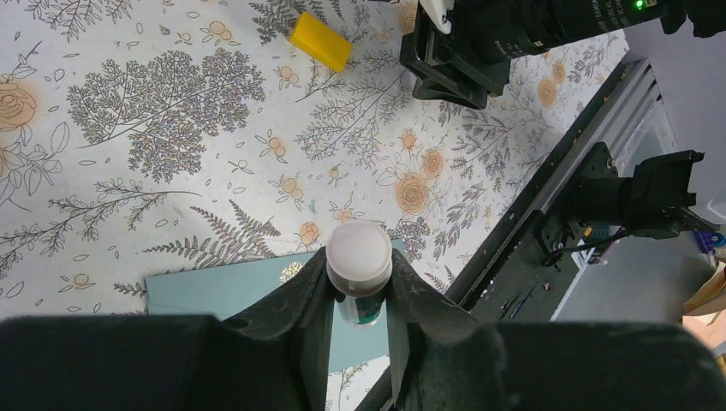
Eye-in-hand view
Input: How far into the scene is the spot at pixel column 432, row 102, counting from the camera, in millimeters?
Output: 385 millimeters.
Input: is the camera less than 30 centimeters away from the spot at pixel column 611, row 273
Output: No.
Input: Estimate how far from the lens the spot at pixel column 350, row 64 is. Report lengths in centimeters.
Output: 33.7 centimeters.
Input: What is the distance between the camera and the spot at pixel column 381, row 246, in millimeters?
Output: 95 millimeters.
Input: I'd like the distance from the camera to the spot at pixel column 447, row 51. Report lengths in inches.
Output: 9.6 inches.
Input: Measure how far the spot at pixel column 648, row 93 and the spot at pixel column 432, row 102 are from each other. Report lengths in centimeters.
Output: 48.0 centimeters.
